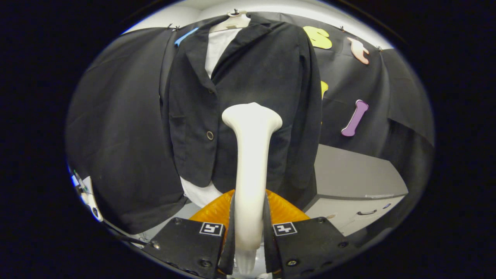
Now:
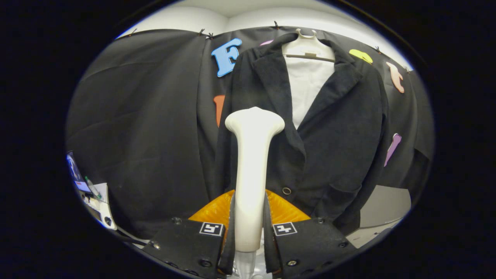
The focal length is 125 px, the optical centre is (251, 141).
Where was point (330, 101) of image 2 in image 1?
[233, 50]
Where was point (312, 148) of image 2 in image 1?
[222, 91]
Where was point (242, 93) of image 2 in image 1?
[176, 65]
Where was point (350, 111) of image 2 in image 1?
[256, 55]
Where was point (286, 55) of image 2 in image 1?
[211, 32]
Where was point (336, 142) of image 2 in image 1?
[243, 81]
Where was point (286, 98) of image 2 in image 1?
[201, 58]
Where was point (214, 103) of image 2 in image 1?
hidden
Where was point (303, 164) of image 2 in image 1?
[216, 106]
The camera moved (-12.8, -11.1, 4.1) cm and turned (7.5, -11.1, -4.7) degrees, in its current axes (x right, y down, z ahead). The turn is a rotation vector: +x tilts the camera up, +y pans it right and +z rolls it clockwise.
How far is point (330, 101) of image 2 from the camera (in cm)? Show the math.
Same point in image 1: (233, 50)
Lens distortion: too large to triangulate
Estimated depth: about 18.5 cm
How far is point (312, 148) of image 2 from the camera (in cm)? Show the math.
Same point in image 1: (222, 91)
Lens distortion: too large to triangulate
Estimated depth: about 23.2 cm
